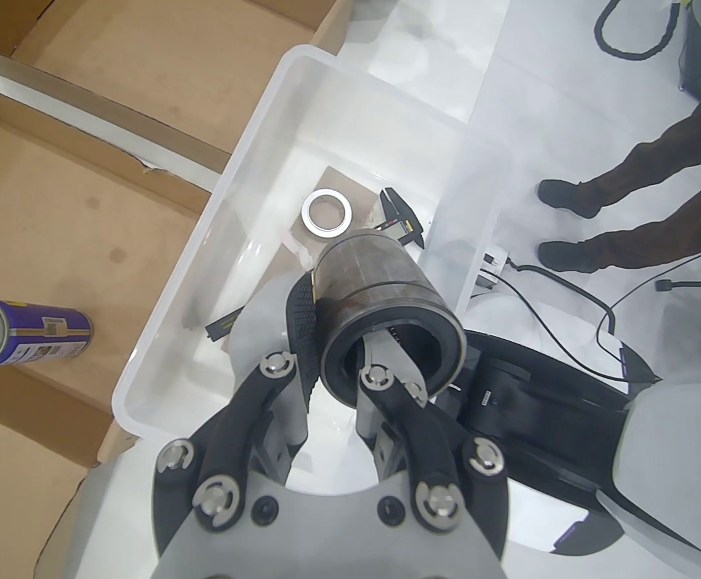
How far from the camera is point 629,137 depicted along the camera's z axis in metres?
1.36

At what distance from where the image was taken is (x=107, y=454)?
0.18 metres

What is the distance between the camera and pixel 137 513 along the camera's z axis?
0.24m

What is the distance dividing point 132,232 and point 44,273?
0.288 ft

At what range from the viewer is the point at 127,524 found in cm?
23.5

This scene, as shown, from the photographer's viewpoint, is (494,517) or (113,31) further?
(113,31)

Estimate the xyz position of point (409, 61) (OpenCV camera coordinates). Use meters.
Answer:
(0.070, -0.268, 0.356)

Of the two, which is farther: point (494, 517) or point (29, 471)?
point (29, 471)

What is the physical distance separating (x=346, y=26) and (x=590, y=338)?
894 millimetres

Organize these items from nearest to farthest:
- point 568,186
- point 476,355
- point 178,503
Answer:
1. point 178,503
2. point 476,355
3. point 568,186

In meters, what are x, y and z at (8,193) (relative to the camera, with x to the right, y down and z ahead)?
(-0.327, -0.093, 0.244)

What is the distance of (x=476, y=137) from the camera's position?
0.24 m

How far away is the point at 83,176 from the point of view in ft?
0.86

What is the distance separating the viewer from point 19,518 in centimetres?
17.9

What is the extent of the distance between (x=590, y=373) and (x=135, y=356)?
0.98 m

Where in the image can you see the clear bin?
(308,56)

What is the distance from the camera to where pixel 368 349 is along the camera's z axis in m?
0.11

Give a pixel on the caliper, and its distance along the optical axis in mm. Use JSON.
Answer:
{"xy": [398, 219], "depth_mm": 310}

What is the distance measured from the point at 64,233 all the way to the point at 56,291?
2.19 inches
